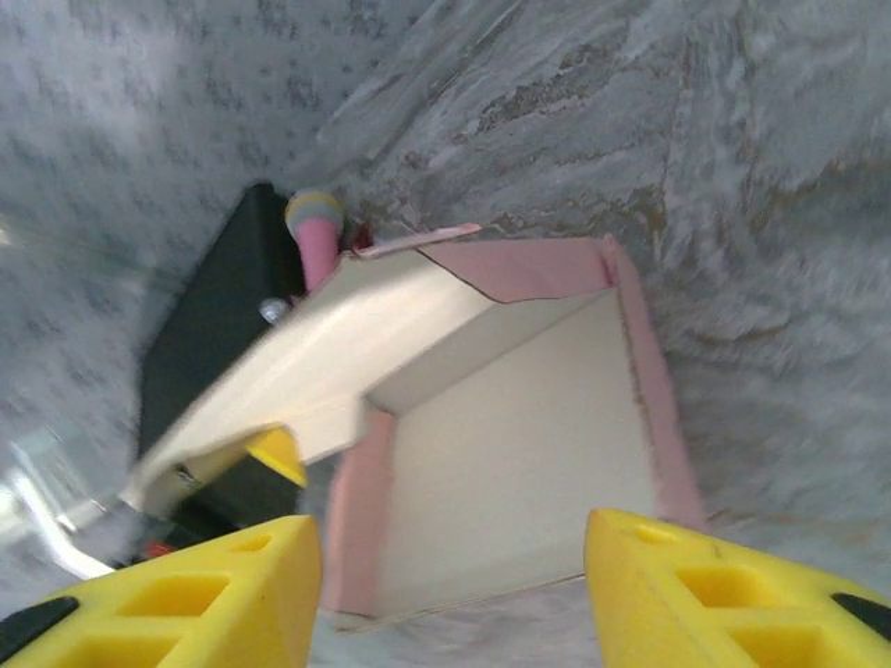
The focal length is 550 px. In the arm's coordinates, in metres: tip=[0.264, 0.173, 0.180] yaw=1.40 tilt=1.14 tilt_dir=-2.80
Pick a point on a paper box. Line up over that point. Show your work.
Paper box: at (487, 376)
Where the gripper would land: (788, 569)
Error right in the image ≈ -0.109 m
Error up in the image ≈ 0.101 m
Image right, in the arm's axes = (cos(yaw), sin(yaw)) = (cos(1.40), sin(1.40)) = (0.170, 0.985)
Image up, in the arm's axes = (-sin(yaw), cos(yaw)) = (-0.985, 0.170)
Move = error right · image right + error up · image up = -0.109 · (0.170, 0.985) + 0.101 · (-0.985, 0.170) = (-0.118, -0.090) m
Target = tip + move = (0.264, 0.173) + (-0.118, -0.090) = (0.146, 0.083) m
Length of the move = √((-0.118)² + (-0.090)²) = 0.148 m
Lined up before moving (within 0.02 m)? 0.148 ≥ 0.02, so no
